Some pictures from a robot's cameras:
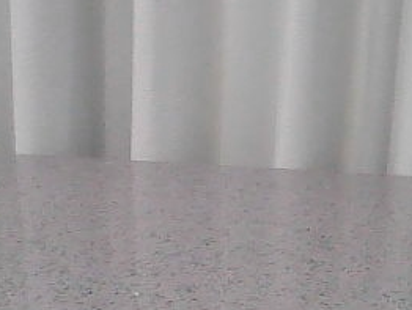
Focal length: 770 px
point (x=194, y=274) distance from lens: 0.514 meters.
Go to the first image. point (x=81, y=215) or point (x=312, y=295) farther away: Point (x=81, y=215).
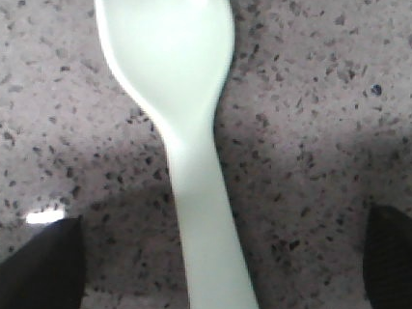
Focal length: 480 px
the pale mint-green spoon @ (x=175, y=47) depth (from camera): 0.117 meters.
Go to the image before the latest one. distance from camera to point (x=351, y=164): 0.808 meters.
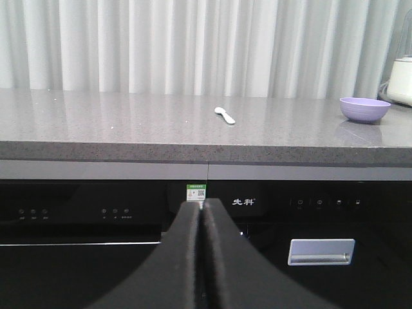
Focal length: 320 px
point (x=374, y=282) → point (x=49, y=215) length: 0.806 meters.
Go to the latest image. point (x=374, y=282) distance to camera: 0.822 meters.
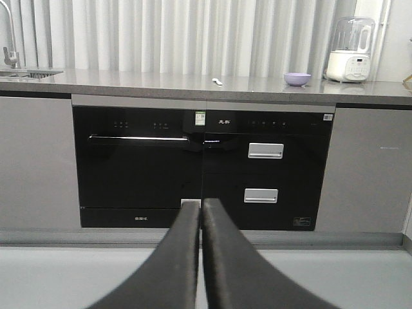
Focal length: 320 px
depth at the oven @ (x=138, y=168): 1.505 meters.
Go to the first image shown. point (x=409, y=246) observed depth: 0.572 meters.
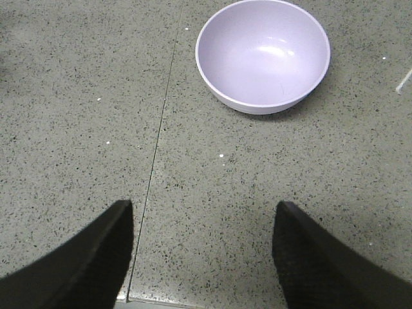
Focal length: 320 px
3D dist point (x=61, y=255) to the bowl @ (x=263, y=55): 0.342 meters.
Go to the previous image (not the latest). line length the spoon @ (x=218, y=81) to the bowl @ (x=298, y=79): 0.397 meters.
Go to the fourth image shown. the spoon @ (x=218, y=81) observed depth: 1.636 meters.
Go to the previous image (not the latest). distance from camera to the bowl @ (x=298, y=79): 1.584 meters.
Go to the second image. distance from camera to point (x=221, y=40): 0.117 meters.
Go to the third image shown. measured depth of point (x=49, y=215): 0.706 meters.
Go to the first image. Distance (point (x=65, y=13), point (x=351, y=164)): 0.323 meters.
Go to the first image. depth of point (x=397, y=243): 0.575 meters.
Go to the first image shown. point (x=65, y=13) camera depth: 0.803 meters.
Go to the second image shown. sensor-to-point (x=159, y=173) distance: 0.131 meters.
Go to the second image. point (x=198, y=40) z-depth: 0.117 meters.
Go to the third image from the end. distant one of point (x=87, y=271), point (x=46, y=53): Point (x=46, y=53).
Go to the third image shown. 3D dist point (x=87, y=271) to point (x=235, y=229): 0.764 meters.
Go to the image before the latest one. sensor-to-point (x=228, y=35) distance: 1.937 meters.
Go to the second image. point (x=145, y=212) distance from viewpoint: 0.132 meters.
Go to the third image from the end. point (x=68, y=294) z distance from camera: 0.765 meters.
